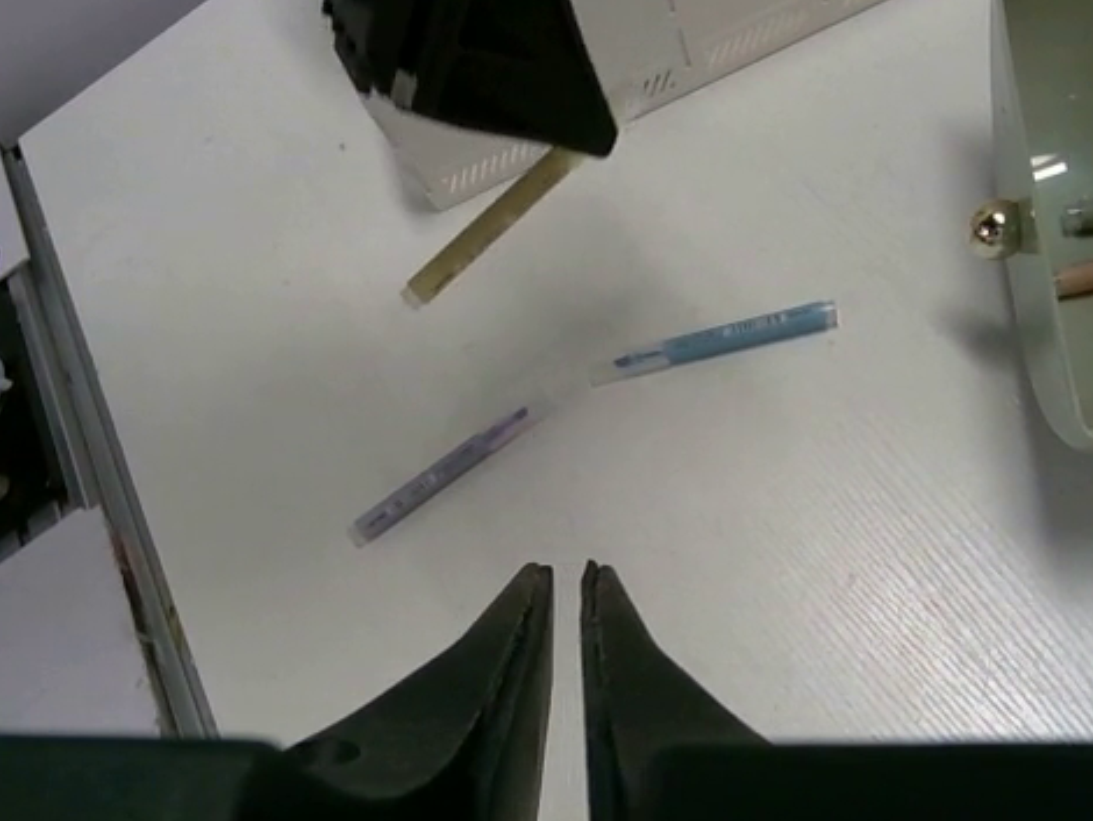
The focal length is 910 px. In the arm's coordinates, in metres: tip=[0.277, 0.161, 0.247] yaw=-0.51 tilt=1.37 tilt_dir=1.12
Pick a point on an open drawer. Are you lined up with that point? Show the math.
Open drawer: pixel (1038, 263)
Spot straight below the gripper: (763, 796)
Error right in the image ≈ 0.117 m
Error up in the image ≈ 0.157 m
Image right, in the arm's axes = (cos(yaw), sin(yaw)) = (cos(-0.51), sin(-0.51)) = (0.873, -0.488)
Image up, in the arm's axes = (-sin(yaw), cos(yaw)) = (0.488, 0.873)
Move = error right × image right + error up × image up = 0.117 × (0.873, -0.488) + 0.157 × (0.488, 0.873) = (0.179, 0.080) m
New position = tip + move = (0.277, 0.161) + (0.179, 0.080) = (0.456, 0.241) m
Distance to move = √(0.179² + 0.080²) = 0.196 m
Lined up (within 0.02 m)? 0.196 ≥ 0.02, so no
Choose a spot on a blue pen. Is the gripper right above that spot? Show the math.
Blue pen: pixel (724, 340)
Spot straight below the gripper: (763, 796)
Error right in the image ≈ -0.003 m
Error up in the image ≈ 0.204 m
Image right, in the arm's axes = (cos(yaw), sin(yaw)) = (cos(-0.51), sin(-0.51)) = (0.873, -0.488)
Image up, in the arm's axes = (-sin(yaw), cos(yaw)) = (0.488, 0.873)
Move = error right × image right + error up × image up = -0.003 × (0.873, -0.488) + 0.204 × (0.488, 0.873) = (0.097, 0.180) m
New position = tip + move = (0.277, 0.161) + (0.097, 0.180) = (0.374, 0.341) m
Distance to move = √(0.097² + 0.180²) = 0.204 m
Lined up (within 0.02 m)? 0.204 ≥ 0.02, so no
